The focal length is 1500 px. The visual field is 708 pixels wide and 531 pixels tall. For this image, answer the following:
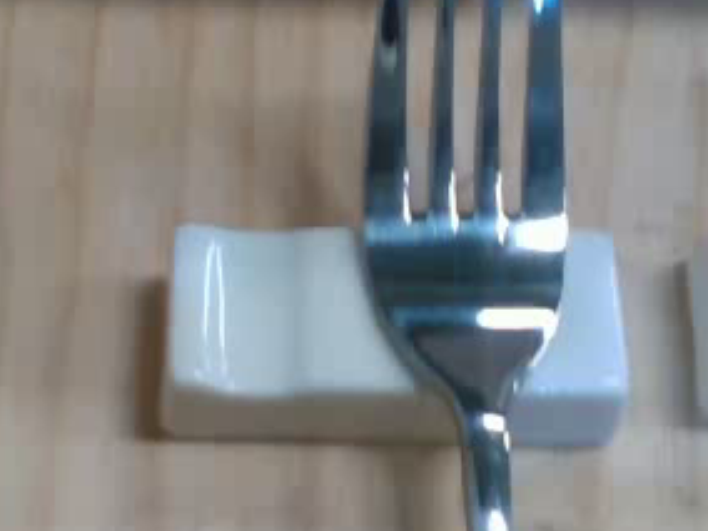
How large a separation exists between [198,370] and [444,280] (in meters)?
0.042

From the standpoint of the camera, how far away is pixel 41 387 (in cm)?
25.2

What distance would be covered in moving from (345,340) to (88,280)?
0.051 meters

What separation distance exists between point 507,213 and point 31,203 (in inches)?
3.39

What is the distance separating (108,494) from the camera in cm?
24.3

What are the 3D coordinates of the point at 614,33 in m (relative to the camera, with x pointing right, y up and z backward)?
(0.050, 0.045, -0.303)

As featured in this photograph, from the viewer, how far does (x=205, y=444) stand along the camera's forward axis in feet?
0.817

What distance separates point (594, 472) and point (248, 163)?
0.085 meters

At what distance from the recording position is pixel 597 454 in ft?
0.835

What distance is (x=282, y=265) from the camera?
24.8 cm

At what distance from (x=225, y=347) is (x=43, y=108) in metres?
0.071

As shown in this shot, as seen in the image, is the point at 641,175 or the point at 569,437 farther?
the point at 641,175

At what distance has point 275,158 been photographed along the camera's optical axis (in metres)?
0.281

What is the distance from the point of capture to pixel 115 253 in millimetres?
268

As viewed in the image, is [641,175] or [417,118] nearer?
[417,118]

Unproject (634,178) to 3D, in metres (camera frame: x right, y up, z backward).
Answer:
(0.052, 0.016, -0.285)

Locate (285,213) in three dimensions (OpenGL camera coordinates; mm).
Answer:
(-12, 10, -275)

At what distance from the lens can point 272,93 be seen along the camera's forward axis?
28.9 centimetres

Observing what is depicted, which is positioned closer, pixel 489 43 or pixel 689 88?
pixel 489 43

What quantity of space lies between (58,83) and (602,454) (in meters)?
0.122

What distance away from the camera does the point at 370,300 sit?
0.245m
